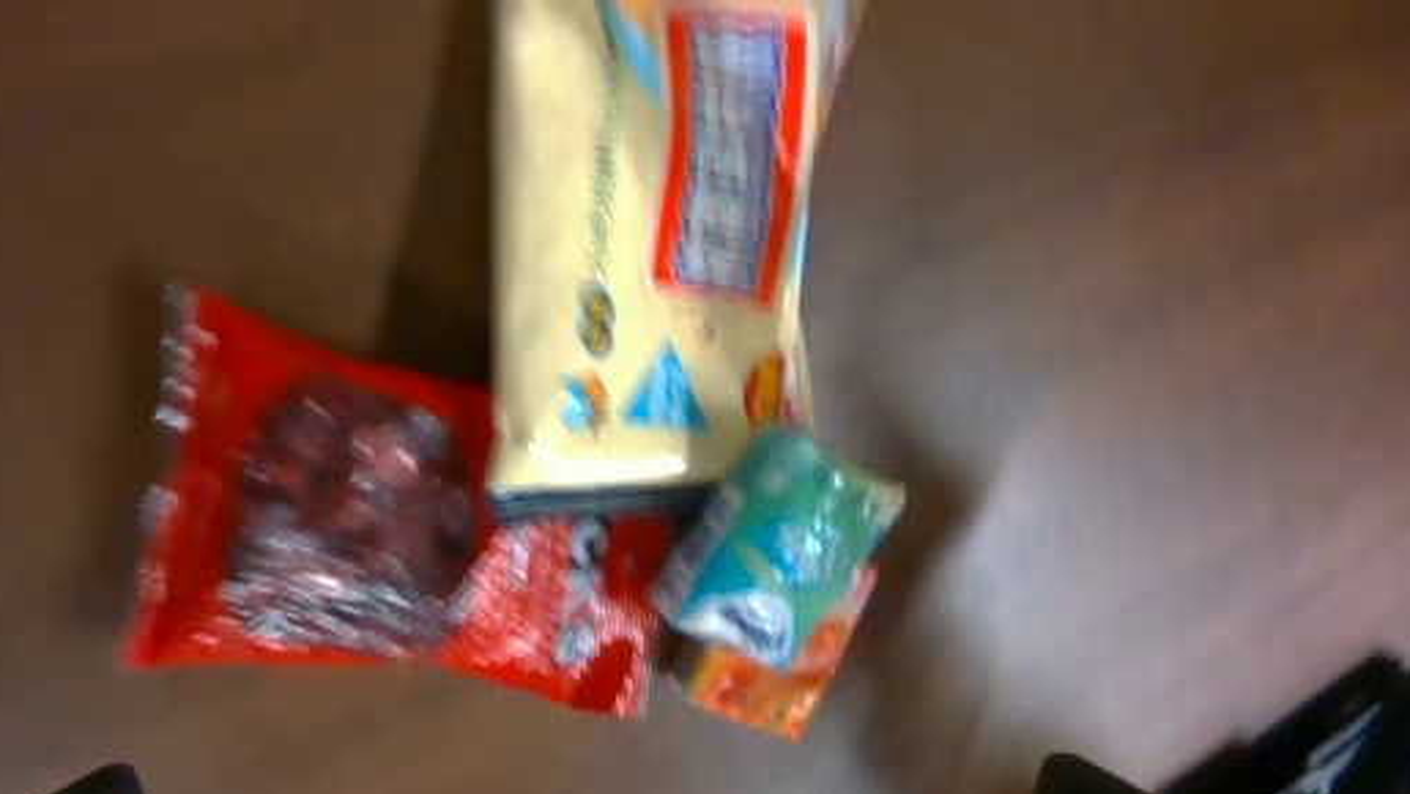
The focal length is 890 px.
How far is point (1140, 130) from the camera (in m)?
0.368
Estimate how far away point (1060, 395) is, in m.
0.384
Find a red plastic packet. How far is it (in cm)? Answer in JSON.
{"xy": [316, 510], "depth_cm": 25.9}
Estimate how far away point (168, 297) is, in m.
0.261
